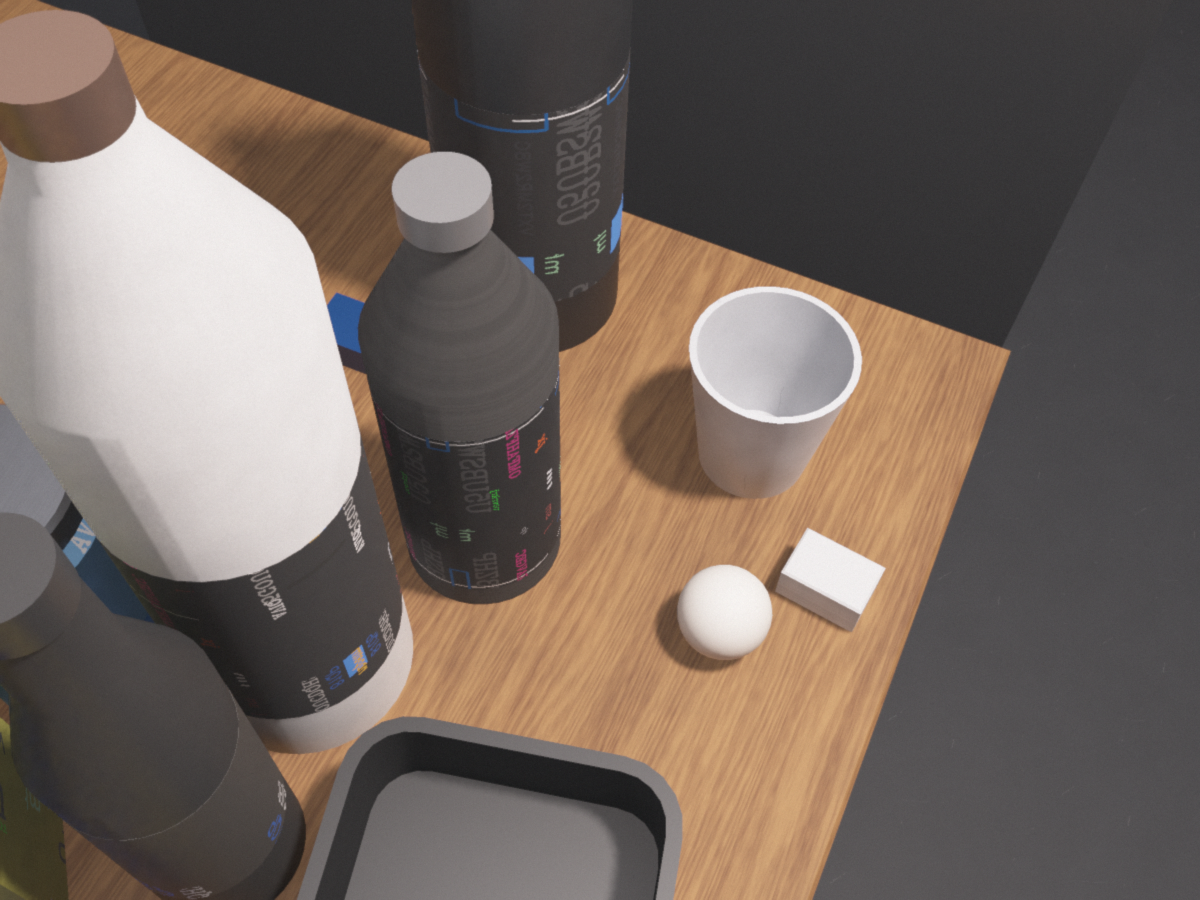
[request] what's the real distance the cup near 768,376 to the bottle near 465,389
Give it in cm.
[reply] 20.8 cm.
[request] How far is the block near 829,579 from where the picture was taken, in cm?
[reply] 51.3 cm.
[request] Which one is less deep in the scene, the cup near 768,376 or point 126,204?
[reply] Point 126,204.
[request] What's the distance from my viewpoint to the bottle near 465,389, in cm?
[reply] 39.6 cm.
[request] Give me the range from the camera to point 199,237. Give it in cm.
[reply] 28.3 cm.
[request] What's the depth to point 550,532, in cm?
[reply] 50.9 cm.
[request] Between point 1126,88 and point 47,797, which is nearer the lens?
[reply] Point 47,797.
